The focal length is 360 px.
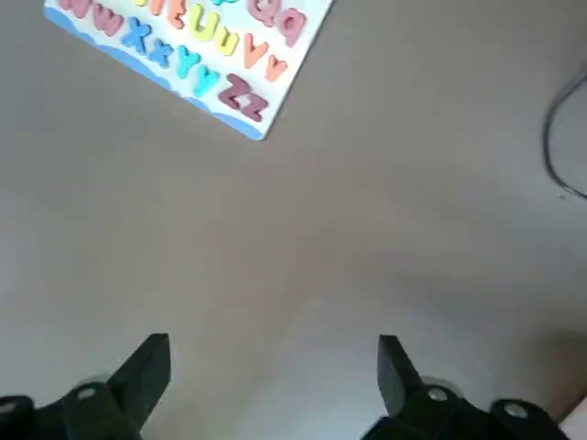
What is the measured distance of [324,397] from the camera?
0.485 meters

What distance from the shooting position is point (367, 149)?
384 millimetres

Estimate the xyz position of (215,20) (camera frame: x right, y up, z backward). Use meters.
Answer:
(-0.085, 0.218, -0.376)

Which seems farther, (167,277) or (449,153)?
(167,277)

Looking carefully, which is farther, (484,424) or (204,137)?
(204,137)

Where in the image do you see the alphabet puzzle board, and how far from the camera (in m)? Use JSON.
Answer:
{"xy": [193, 46], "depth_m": 0.389}

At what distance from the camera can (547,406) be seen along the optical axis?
0.422 m

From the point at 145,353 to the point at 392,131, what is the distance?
0.328 meters

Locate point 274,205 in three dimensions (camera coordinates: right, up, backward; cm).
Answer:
(-2.4, 2.3, -42.3)

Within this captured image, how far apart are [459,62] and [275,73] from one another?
0.185 metres

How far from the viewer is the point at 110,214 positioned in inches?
18.66

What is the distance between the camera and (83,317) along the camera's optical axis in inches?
21.10

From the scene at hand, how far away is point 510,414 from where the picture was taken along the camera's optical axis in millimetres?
88

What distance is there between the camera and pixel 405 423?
8.0 centimetres

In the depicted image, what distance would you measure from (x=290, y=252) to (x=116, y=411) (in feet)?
1.155

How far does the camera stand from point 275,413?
511 millimetres

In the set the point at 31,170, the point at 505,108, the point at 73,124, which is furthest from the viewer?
the point at 31,170

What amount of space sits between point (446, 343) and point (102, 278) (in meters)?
0.470
